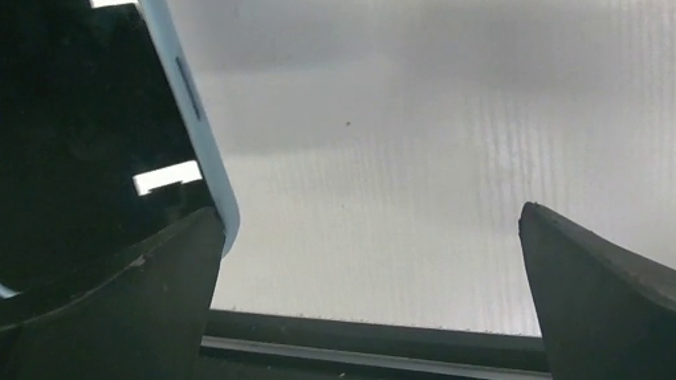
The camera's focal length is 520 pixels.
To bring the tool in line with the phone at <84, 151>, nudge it left.
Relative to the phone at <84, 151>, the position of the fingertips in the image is lower.
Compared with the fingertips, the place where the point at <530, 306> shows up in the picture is lower.
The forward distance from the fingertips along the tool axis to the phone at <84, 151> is 1.4 cm.
